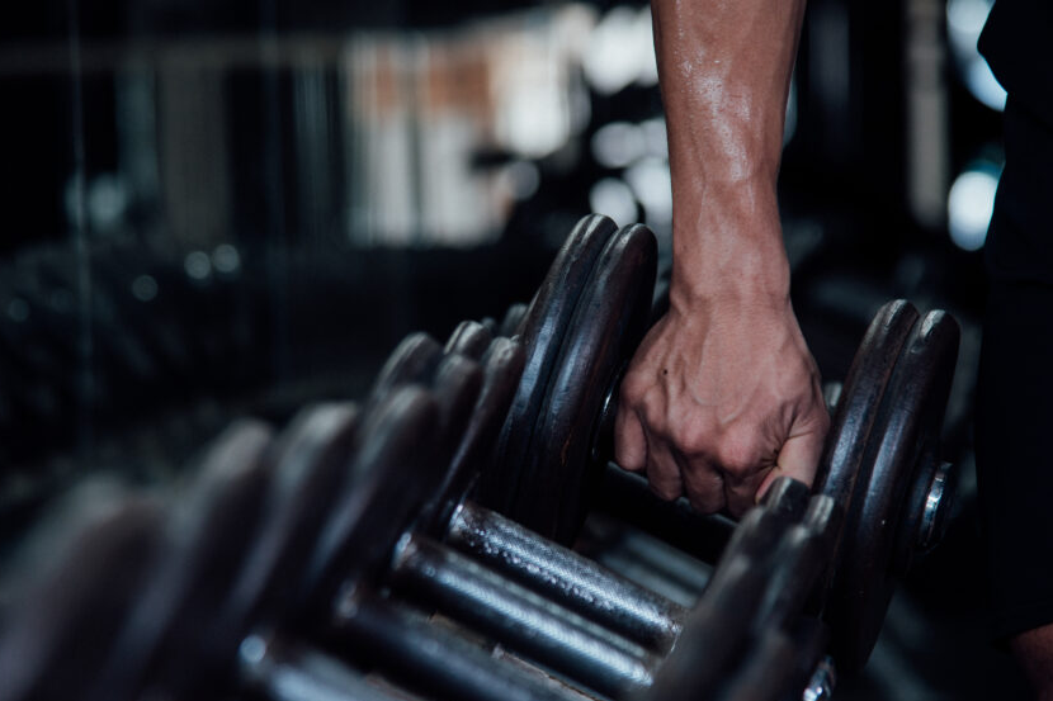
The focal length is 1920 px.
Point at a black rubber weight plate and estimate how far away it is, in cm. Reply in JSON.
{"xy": [889, 486], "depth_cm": 94.2}
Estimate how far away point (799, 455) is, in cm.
99.5
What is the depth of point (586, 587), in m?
0.889
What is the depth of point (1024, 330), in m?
1.072
